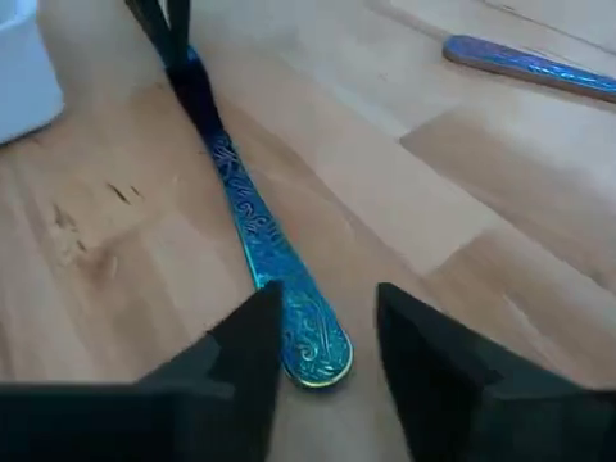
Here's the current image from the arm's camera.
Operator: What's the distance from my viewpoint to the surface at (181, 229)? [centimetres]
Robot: 14.8 cm.
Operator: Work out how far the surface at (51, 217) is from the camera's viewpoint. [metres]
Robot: 0.152 m.
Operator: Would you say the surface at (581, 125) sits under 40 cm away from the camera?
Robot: Yes.
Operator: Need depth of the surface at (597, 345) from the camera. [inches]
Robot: 4.7 in.
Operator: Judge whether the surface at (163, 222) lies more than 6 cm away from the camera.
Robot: Yes.
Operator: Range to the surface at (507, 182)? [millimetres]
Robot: 159 mm.
